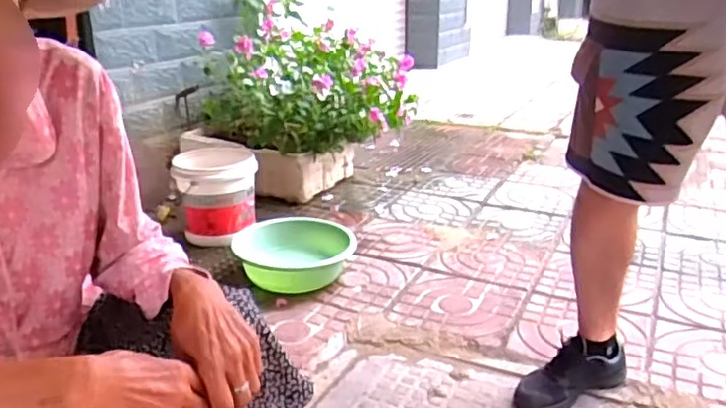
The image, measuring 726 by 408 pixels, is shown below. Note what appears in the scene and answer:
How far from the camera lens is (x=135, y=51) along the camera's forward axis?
2.295 metres

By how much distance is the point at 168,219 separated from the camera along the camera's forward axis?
2132 millimetres

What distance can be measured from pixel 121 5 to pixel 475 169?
1.494 meters

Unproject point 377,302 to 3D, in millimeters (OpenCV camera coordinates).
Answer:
(36, 249, 1591)

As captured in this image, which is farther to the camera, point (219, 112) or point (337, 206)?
point (219, 112)

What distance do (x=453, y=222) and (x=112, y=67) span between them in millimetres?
1312

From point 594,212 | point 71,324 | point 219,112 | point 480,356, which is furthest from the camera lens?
point 219,112

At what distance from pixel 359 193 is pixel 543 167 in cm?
78.7

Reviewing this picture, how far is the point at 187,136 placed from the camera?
2.486 m

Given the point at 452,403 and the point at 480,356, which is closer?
the point at 452,403

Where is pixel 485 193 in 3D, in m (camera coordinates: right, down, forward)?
(0.443, -0.038, 2.278)

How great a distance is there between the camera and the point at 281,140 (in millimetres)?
2238

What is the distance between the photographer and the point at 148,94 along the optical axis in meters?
2.393

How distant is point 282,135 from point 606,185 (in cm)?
143.8

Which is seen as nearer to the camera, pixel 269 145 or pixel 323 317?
pixel 323 317

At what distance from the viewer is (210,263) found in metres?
1.887

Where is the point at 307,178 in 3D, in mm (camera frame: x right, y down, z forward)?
(-199, -91, 2273)

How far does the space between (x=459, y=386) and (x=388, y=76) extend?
1379mm

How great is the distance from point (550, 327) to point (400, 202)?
2.902 feet

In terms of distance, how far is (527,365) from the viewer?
1.327 m

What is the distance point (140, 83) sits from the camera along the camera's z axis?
2.352 meters

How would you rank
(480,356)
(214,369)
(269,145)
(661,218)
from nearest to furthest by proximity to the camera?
(214,369), (480,356), (661,218), (269,145)

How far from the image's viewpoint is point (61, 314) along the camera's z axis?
0.794m
